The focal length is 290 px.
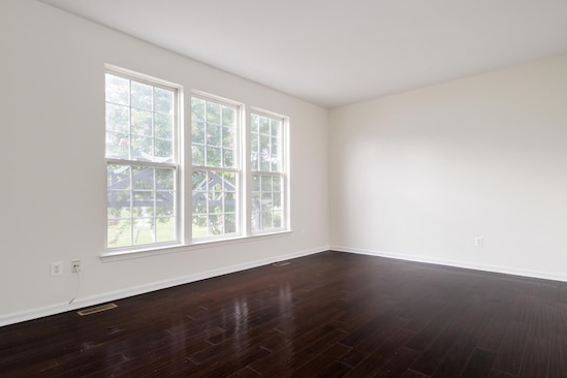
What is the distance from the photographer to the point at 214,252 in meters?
4.02

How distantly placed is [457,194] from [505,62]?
1.88m

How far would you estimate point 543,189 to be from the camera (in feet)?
11.9

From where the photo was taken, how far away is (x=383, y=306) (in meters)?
2.81

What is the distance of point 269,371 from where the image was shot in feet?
5.90

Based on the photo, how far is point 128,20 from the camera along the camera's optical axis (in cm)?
306

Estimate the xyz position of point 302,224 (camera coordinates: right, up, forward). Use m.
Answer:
(0.36, -0.67, 5.38)

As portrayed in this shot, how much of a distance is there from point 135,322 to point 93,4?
2899 mm

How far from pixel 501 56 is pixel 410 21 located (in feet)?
5.43

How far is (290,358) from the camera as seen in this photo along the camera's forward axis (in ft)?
6.34

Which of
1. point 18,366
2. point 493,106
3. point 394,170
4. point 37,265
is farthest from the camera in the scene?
point 394,170

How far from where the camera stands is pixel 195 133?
3973mm

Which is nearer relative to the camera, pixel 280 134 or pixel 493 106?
pixel 493 106

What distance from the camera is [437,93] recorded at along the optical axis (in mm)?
4574

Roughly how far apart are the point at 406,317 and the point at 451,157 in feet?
9.52

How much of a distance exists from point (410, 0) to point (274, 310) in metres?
3.12

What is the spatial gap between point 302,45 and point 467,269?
12.6 feet

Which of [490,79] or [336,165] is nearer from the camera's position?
[490,79]

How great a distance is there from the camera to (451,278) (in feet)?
12.2

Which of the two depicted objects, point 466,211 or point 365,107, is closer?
point 466,211

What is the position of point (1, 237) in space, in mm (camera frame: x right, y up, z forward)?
(-2354, -409, 2591)

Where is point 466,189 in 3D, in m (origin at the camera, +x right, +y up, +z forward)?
(2.76, -0.01, 4.24)

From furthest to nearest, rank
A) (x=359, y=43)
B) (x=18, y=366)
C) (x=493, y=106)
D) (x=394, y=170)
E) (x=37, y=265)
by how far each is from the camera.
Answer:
(x=394, y=170), (x=493, y=106), (x=359, y=43), (x=37, y=265), (x=18, y=366)
